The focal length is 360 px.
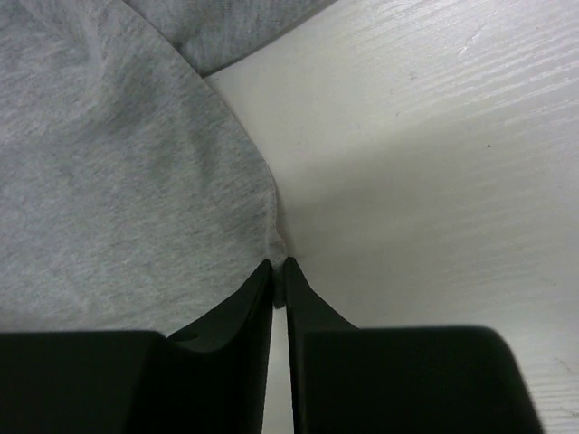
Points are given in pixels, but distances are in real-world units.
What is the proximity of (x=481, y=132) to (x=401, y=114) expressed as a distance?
0.025 metres

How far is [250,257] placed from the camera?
0.152m

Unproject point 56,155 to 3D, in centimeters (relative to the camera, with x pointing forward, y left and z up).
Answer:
(16.0, 10.7, 3.0)

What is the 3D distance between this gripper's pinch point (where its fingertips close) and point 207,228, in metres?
0.035

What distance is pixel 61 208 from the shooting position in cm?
17.4

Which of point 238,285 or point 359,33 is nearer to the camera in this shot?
point 359,33

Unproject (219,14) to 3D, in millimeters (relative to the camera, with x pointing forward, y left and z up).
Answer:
(120, 24, 70)

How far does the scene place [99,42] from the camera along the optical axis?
130mm

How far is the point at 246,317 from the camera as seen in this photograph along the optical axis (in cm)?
8.6

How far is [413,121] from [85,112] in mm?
128

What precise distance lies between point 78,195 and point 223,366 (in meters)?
0.157

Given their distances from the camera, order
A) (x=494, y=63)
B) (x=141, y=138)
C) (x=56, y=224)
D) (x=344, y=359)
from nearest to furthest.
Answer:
(x=344, y=359)
(x=494, y=63)
(x=141, y=138)
(x=56, y=224)

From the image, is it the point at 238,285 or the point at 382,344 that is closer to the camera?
the point at 382,344

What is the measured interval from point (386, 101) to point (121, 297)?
0.524ft

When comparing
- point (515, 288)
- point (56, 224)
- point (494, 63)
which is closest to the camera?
point (494, 63)

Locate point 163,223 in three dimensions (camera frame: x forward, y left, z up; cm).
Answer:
(15.9, 5.7, -0.2)

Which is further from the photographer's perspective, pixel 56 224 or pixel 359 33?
pixel 56 224

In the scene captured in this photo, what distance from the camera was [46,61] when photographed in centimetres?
14.3

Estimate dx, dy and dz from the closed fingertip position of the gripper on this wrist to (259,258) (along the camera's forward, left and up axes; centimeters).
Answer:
(0.1, 0.8, 0.3)

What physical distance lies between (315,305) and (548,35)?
9.8cm

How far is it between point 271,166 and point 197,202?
36 mm

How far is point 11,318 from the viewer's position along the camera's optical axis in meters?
0.219

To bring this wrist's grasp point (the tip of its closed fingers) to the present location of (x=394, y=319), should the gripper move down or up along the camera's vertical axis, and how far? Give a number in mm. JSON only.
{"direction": "down", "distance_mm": 21}

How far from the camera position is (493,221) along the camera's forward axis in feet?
0.390

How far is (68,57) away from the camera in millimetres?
141

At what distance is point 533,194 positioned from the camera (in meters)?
0.112

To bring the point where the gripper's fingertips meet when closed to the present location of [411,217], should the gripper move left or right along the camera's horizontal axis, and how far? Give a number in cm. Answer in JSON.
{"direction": "right", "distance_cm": 4.8}
